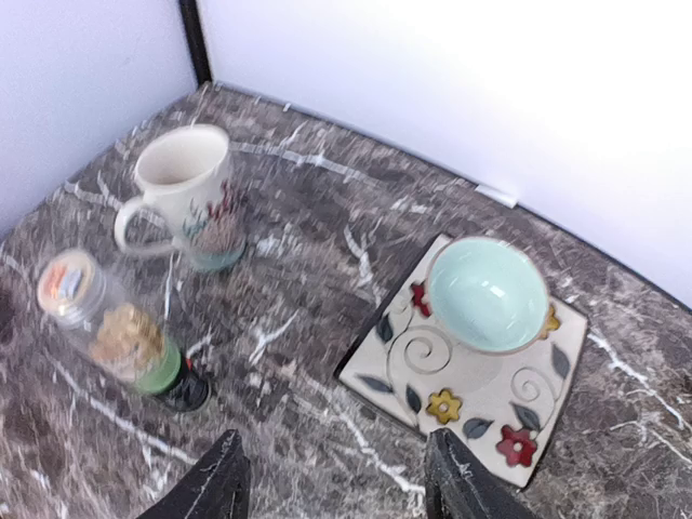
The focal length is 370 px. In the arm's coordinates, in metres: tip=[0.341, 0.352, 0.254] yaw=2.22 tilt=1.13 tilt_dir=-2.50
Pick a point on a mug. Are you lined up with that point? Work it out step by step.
Mug: at (184, 170)
Spot straight below the gripper: (336, 493)
Offset right in the image ≈ -0.158 m
Offset up in the image ≈ 0.281 m
Image right, in the arm's axes = (cos(yaw), sin(yaw)) = (cos(2.22), sin(2.22)) = (-0.605, 0.797)
Image up, in the arm's axes = (-sin(yaw), cos(yaw)) = (-0.797, -0.605)
Move = offset right · image right + offset up · image up = -0.158 · (-0.605, 0.797) + 0.281 · (-0.797, -0.605) = (-0.128, -0.296) m
Goal = tip + move = (0.341, 0.352) + (-0.128, -0.296) = (0.213, 0.056) m
Distance to move = √((-0.128)² + (-0.296)²) = 0.322 m
Lined up (within 0.02 m)? 0.322 ≥ 0.02, so no
